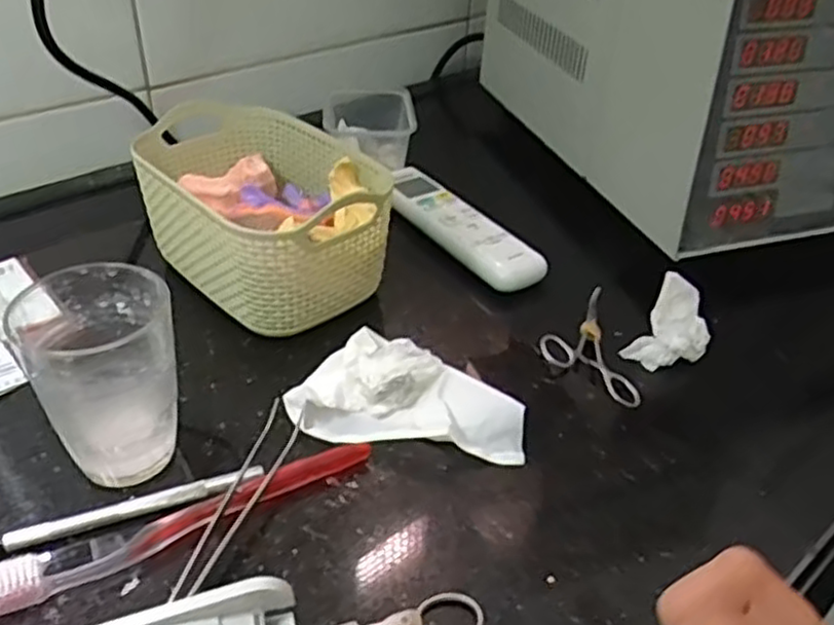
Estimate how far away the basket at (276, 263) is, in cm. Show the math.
Edge pixels: (139, 188), (393, 188)
Real size parallel to the image plane ≈ 17.0 cm
Apparent size = 393 - 139 = 254 px
Focal length ≈ 750 px
Depth = focal length · real size / apparent size = 750 · 17.0 / 254 = 50.2 cm
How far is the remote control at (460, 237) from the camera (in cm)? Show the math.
Edge pixels: (393, 171), (543, 279)
Real size parallel to the image plane ≈ 14.7 cm
Apparent size = √((543 - 393)² + (279 - 171)²) = 185 px
Depth = focal length · real size / apparent size = 750 · 14.7 / 185 = 59.6 cm
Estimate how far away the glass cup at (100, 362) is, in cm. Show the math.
Edge pixels: (100, 262), (100, 486)
Real size parallel to the image plane ≈ 10.7 cm
Apparent size = 486 - 262 = 224 px
Depth = focal length · real size / apparent size = 750 · 10.7 / 224 = 35.8 cm
